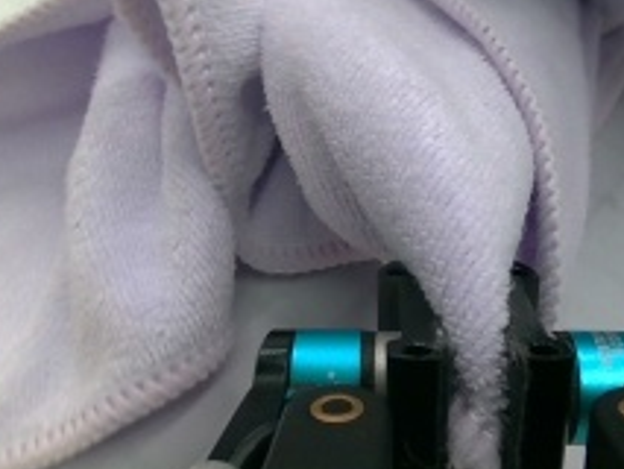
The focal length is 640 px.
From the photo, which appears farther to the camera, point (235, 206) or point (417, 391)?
point (235, 206)

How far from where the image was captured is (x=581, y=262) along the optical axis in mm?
145

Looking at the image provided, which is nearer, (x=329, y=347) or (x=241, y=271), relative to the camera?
(x=329, y=347)

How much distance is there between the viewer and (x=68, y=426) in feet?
0.41

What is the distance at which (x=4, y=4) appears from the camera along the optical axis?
220 millimetres

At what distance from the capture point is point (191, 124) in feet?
0.43

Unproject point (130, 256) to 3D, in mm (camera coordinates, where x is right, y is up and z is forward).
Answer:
(-32, -4, 118)

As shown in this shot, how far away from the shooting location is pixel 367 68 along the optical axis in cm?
9.6

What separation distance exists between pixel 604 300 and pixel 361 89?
82mm

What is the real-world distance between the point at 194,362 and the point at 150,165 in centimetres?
4.0

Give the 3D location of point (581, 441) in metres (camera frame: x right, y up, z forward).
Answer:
(0.034, -0.026, 0.076)

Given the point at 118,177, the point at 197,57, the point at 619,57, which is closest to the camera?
the point at 197,57

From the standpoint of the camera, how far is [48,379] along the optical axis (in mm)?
135

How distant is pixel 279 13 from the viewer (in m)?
0.11

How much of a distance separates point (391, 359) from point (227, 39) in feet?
0.20

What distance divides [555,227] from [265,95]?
0.06 m

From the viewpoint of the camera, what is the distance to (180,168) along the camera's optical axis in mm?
128

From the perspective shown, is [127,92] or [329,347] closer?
[329,347]

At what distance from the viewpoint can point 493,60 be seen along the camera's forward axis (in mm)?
110

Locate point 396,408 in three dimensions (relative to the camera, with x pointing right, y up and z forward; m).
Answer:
(0.011, -0.022, 0.078)

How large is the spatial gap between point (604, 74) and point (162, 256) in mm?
132

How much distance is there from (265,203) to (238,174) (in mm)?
13

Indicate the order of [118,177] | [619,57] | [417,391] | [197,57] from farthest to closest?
[619,57] → [118,177] → [197,57] → [417,391]
